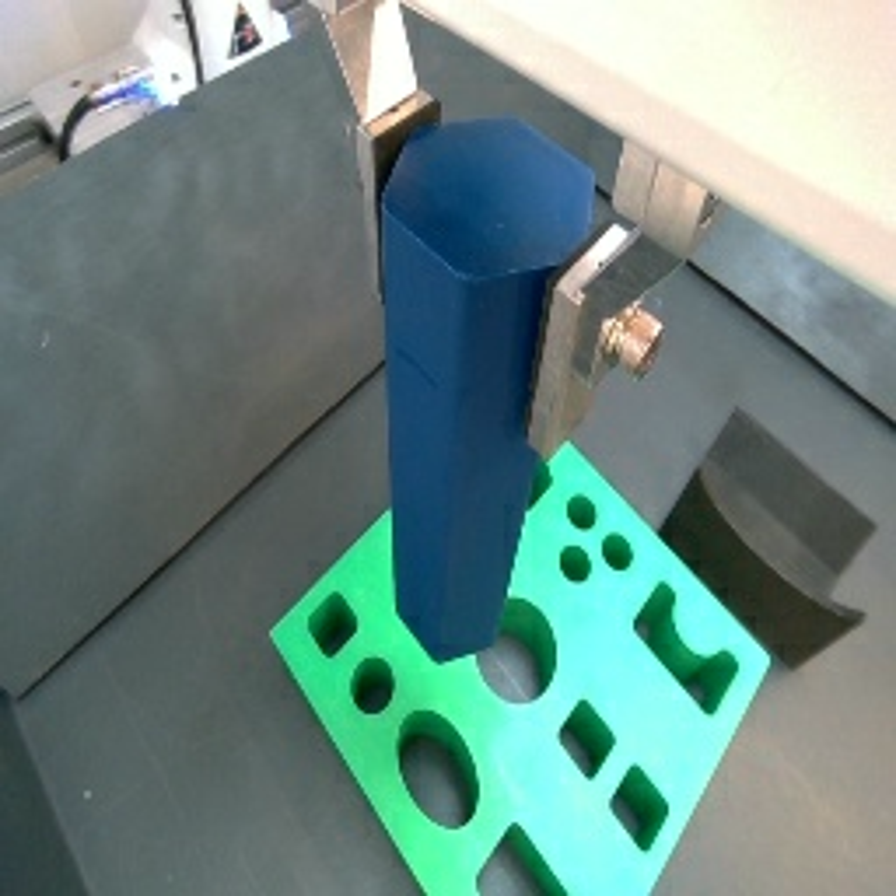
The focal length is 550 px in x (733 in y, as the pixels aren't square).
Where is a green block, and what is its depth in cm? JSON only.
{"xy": [593, 782], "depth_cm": 31.8}
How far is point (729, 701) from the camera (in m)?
0.343
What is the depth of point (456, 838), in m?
0.302
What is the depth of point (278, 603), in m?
0.406
